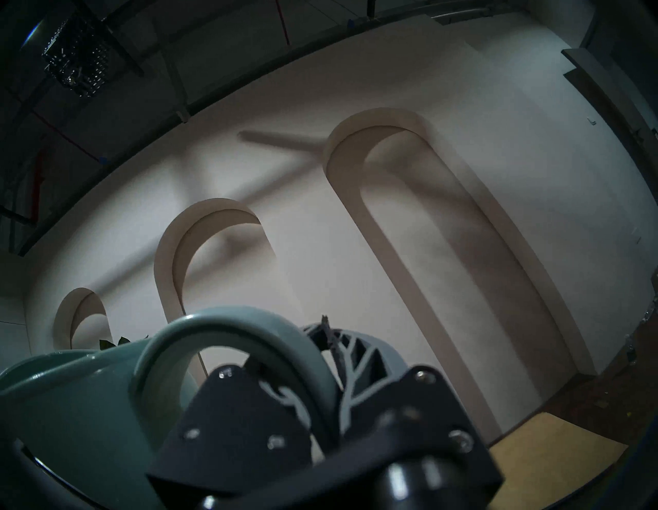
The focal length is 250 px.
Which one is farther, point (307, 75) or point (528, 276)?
point (307, 75)

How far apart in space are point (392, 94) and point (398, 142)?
0.336m

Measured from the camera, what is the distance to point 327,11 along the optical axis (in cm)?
239.2

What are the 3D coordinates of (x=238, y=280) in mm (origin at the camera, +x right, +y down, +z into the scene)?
(-580, 182, 1655)

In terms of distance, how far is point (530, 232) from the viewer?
1.271 metres

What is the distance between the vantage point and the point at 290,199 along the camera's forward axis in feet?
5.051

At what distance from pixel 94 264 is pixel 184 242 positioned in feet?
2.484

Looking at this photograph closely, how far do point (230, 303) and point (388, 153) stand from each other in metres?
1.510

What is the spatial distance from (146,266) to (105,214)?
2.397ft

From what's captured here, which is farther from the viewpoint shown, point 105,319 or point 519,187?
point 105,319

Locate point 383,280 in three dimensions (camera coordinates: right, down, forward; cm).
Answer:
(31.2, 14.4, 132.8)

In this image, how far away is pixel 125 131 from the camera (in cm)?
284.0

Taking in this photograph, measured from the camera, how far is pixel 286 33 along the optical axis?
303.1 cm

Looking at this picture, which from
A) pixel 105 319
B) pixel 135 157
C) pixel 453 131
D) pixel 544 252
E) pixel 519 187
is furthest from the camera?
pixel 135 157

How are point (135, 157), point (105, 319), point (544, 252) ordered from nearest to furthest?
1. point (544, 252)
2. point (105, 319)
3. point (135, 157)

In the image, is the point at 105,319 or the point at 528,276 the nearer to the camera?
the point at 528,276

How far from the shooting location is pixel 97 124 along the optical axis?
262.3 centimetres

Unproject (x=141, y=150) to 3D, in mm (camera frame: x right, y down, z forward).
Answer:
(-1546, -868, 1884)

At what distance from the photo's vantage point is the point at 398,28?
1.827 m

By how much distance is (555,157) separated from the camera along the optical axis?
1356 millimetres

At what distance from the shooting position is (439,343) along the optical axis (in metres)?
1.383

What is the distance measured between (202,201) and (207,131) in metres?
0.606

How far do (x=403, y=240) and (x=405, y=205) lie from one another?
0.242 meters
